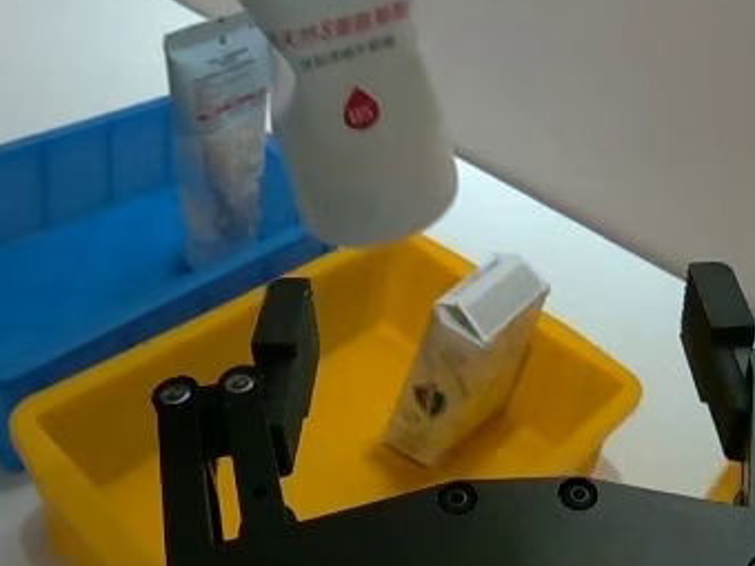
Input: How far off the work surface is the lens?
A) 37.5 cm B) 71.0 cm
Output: A)
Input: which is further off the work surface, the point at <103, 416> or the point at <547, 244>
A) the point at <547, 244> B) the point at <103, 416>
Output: B)
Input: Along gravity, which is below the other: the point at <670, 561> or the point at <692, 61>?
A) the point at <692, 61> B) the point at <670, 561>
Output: A)
